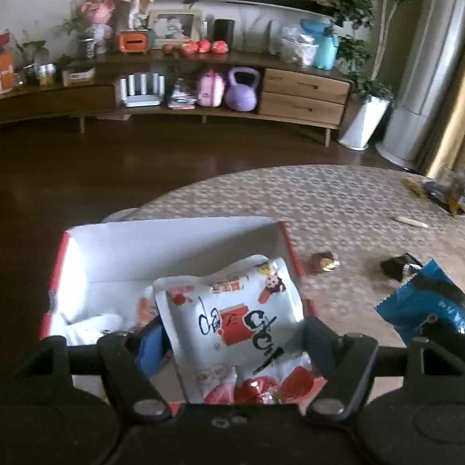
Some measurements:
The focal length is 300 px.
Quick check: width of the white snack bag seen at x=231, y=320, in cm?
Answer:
roughly 6.4 cm
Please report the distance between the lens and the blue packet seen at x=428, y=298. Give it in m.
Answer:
roughly 0.150 m
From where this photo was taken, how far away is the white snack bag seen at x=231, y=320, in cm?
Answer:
roughly 13.4 cm
